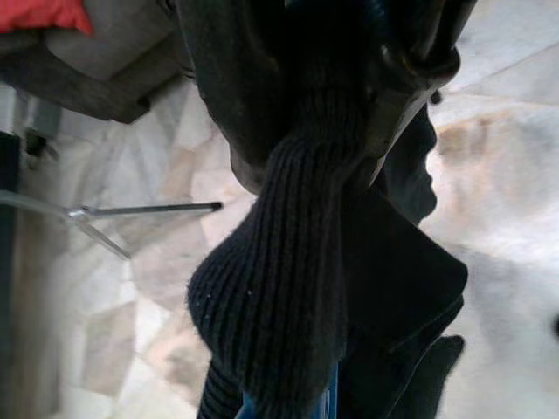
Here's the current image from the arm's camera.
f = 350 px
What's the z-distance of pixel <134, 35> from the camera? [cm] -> Somewhere near 92.5 centimeters.
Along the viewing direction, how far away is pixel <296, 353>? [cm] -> It's roughly 6.8 centimeters from the lens.
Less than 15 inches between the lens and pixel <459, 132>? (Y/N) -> N
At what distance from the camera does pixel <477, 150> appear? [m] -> Maybe 0.727 meters.
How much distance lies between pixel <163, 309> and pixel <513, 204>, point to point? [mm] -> Straight line: 925 millimeters.
